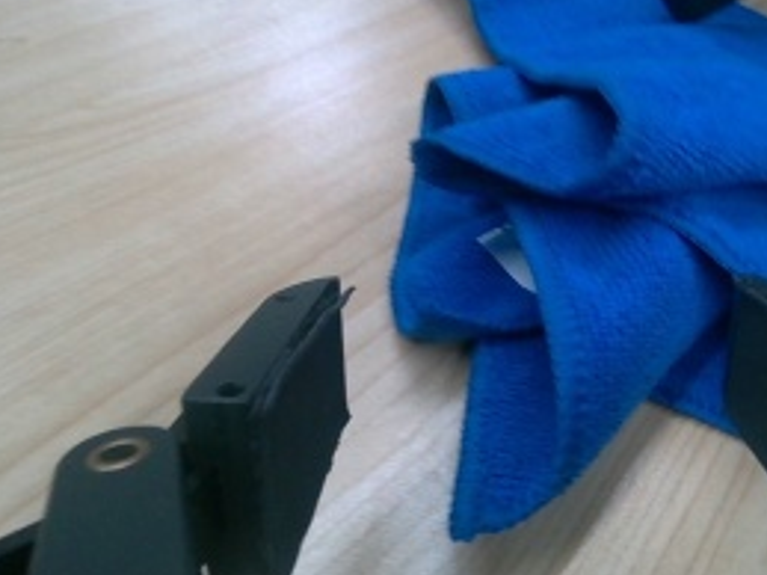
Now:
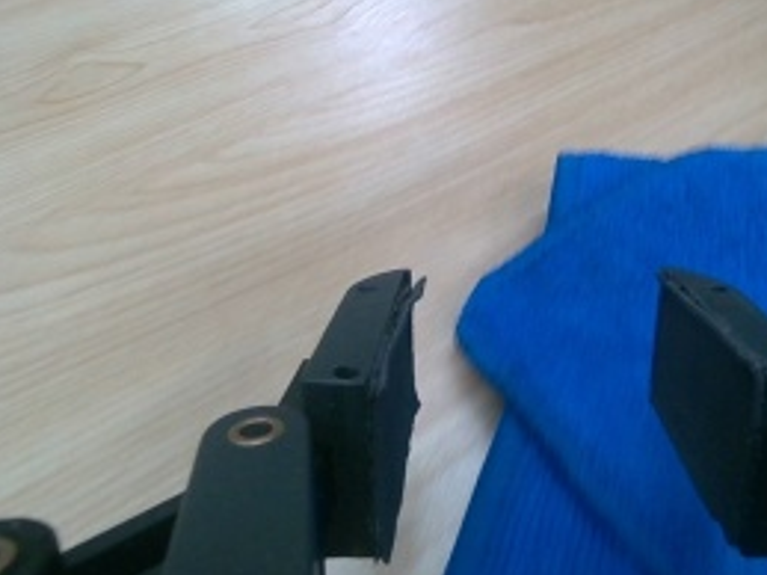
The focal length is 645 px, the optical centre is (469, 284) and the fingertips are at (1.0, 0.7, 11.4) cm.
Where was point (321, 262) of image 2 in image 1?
[190, 177]
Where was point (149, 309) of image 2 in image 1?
[30, 223]
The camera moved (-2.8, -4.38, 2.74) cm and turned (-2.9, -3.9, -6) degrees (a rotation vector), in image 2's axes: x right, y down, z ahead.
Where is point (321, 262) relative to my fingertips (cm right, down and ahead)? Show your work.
Same point in image 1: (190, 177)
Lens distortion: small
Without the rotation = (190, 177) rotated by (2.9, 3.9, 6) degrees = (252, 120)
Shift in y = 120 − 262 = -142 px
Pixels from centre = 120 − 284 = -164 px
Depth = (focal length × move down − pixels from centre × move ahead) ÷ shift = (645 × (-4.38) − (-164) × 2.74) ÷ (-142) = (-2825.1 − (-449.36)) ÷ (-142) = -2375.74 ÷ (-142) = 16.7 cm
Right of the camera = (x − centre x) × depth ÷ focal length = (321 − 469) × 16.7 ÷ 645 = -3.8 cm
Down from the camera = (y − centre y) × depth ÷ focal length = (262 − 284) × 16.7 ÷ 645 = -0.6 cm
From the fingertips = (right, down, depth) − fingertips = (-3.8, -0.6, 16.7) − (1.0, 0.7, 11.4) = (-4.8, -1.3, 5.3) cm
Between the fingers? no
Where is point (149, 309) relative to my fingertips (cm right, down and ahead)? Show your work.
Same point in image 1: (30, 223)
Lens distortion: small
Without the rotation = (30, 223) rotated by (2.9, 3.9, 6) degrees = (98, 151)
Shift in y = 151 − 309 = -158 px
Pixels from centre = 151 − 284 = -133 px
Depth = (focal length × move down − pixels from centre × move ahead) ÷ shift = (645 × (-4.38) − (-133) × 2.74) ÷ (-158) = (-2825.1 − (-364.42)) ÷ (-158) = -2460.68 ÷ (-158) = 15.6 cm
Right of the camera = (x − centre x) × depth ÷ focal length = (149 − 469) × 15.6 ÷ 645 = -7.7 cm
Down from the camera = (y − centre y) × depth ÷ focal length = (309 − 284) × 15.6 ÷ 645 = 0.6 cm
From the fingertips = (right, down, depth) − fingertips = (-7.7, 0.6, 15.6) − (1.0, 0.7, 11.4) = (-8.7, -0.1, 4.2) cm
Between the fingers? no
